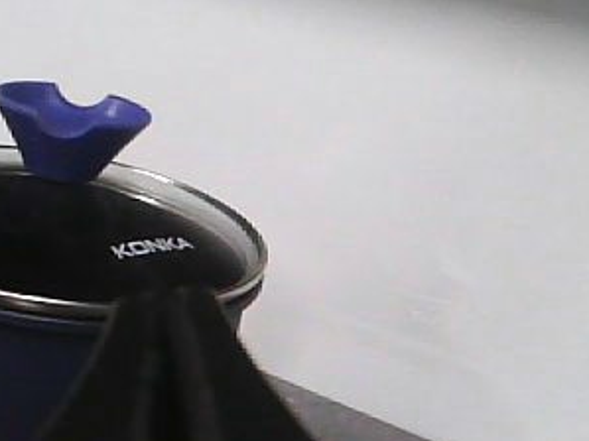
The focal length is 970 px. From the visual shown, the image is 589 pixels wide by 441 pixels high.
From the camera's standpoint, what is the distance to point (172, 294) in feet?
0.370

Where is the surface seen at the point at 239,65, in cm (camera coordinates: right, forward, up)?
(-3.4, 60.9, 9.7)

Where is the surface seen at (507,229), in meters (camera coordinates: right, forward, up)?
(0.118, 0.573, -0.003)

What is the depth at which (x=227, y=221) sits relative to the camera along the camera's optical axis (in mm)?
387

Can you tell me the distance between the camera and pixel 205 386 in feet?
0.289

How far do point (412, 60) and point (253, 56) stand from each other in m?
0.100

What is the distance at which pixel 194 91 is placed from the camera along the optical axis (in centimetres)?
62.2

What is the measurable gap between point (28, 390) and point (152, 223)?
3.39 inches

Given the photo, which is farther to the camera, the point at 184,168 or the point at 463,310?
the point at 184,168

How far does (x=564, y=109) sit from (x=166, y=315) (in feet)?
1.566

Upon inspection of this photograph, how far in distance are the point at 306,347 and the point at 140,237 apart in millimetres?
288

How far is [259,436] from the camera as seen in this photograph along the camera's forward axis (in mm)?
80

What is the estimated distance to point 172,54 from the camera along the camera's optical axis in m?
0.623

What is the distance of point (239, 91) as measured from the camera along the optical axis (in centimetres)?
61.2

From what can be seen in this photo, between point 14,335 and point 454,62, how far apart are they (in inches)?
13.67

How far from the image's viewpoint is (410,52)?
0.572m

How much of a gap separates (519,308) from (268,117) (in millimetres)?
181

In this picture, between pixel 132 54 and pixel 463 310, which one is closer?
pixel 463 310

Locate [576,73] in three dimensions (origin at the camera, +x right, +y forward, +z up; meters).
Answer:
(0.150, 0.545, 0.080)

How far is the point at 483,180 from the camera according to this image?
1.876ft
